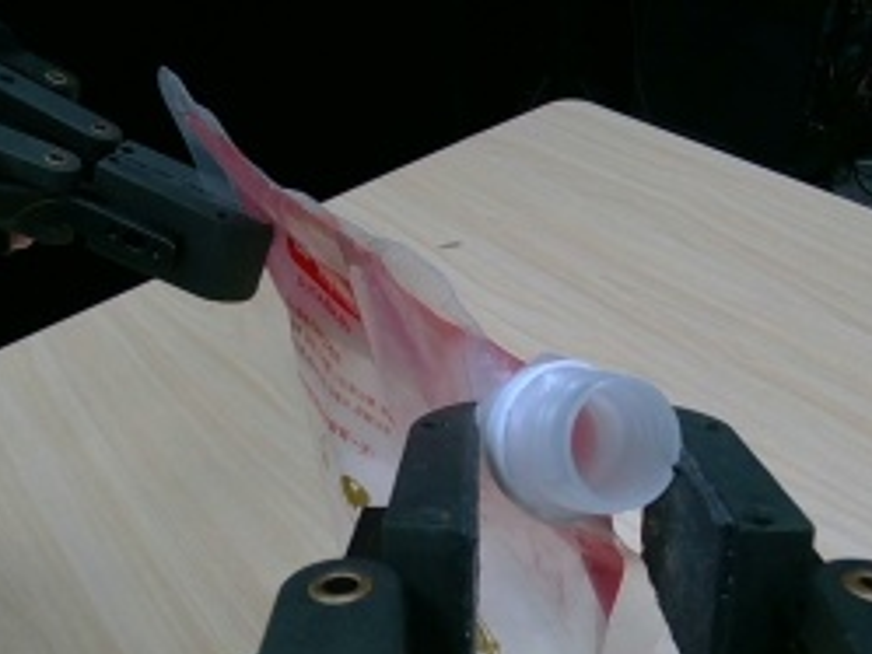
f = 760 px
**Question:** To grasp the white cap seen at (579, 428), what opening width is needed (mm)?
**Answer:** around 21 mm

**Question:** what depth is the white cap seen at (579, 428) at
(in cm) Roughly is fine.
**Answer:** around 8 cm

